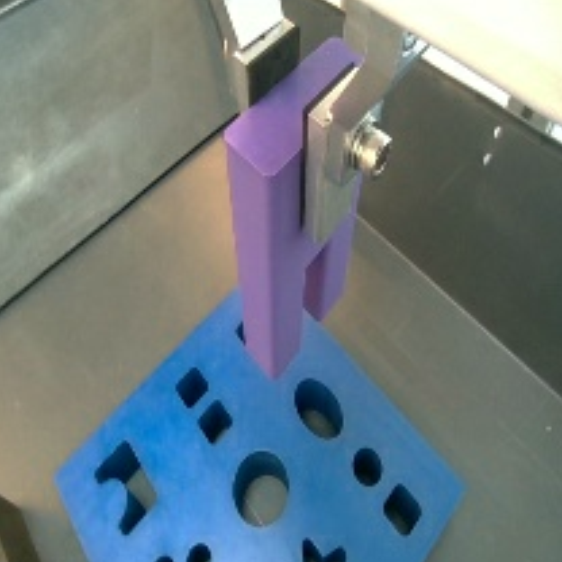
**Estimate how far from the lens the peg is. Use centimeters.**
~13.6 centimetres

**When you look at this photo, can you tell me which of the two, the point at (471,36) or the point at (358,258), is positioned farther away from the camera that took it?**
The point at (358,258)

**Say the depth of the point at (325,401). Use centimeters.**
~36.9 centimetres

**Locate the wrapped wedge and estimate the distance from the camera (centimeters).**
I can't tell, because I don't see any wrapped wedge.

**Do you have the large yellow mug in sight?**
No

